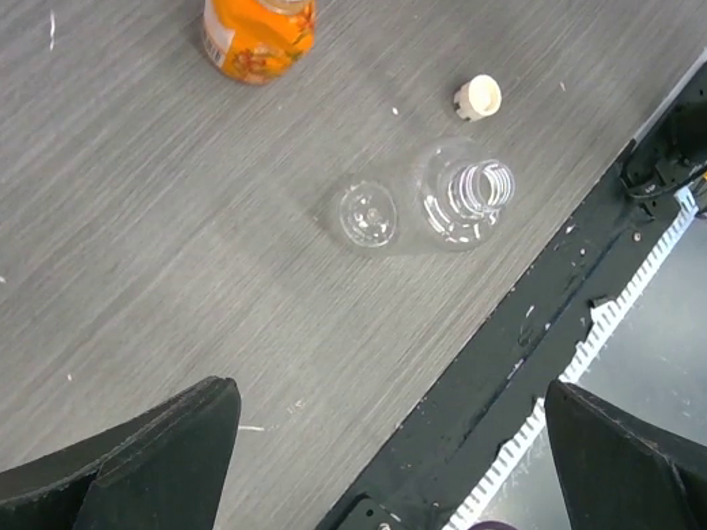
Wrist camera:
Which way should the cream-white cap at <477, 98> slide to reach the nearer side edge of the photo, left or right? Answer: right
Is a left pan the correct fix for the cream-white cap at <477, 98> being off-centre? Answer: no
